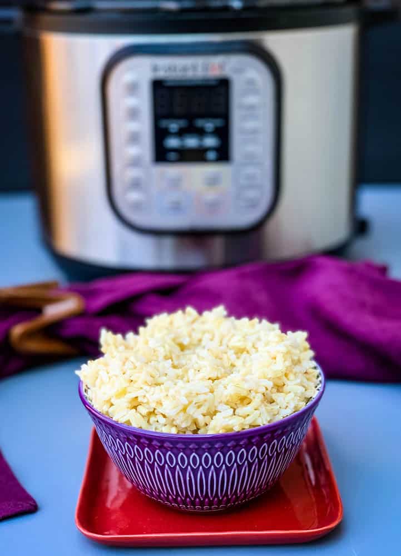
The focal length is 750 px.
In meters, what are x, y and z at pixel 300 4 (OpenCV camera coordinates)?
(0.10, -0.28, 0.78)

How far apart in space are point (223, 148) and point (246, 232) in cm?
10

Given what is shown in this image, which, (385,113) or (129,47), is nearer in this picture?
(129,47)

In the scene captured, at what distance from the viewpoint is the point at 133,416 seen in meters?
0.44

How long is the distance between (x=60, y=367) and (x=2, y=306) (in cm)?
8

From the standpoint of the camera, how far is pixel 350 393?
657mm

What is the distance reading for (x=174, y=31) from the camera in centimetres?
75

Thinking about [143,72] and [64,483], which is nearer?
[64,483]

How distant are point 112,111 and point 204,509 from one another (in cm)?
46

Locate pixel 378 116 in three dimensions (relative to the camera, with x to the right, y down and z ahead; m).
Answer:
(0.29, -0.27, 1.25)

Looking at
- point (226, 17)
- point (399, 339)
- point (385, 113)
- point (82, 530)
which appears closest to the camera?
point (82, 530)

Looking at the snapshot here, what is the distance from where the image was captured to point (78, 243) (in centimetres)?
86

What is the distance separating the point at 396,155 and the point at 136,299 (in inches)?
27.6

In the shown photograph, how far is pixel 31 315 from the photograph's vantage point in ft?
2.39

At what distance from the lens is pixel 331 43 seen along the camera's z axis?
0.79 metres

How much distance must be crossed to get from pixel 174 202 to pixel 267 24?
0.66ft

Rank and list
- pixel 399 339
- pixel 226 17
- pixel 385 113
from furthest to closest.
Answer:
pixel 385 113, pixel 226 17, pixel 399 339

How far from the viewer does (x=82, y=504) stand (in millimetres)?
482

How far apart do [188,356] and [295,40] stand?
0.42 m

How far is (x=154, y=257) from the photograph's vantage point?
83 centimetres

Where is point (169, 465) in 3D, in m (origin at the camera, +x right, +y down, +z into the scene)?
(-0.02, 0.11, 0.44)

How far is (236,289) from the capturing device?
729 millimetres
